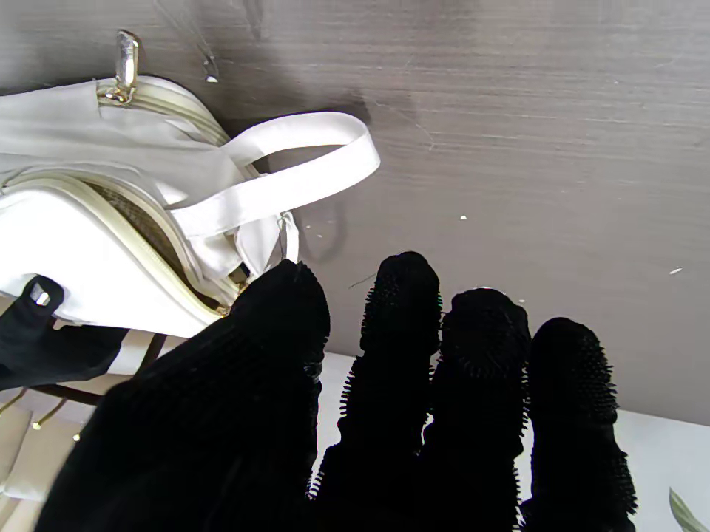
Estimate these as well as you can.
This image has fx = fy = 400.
pixel column 642, row 291 distance from lens (centimeters)	29.5
excess range of pixel column 12, row 448 relative to pixel column 609, row 66 (centimeters)	44.5
pixel column 586, row 82 camera range (centimeters)	16.9
distance camera to pixel column 450, row 241 (centimeters)	29.8
pixel column 61, row 30 observed depth (centimeters)	21.0
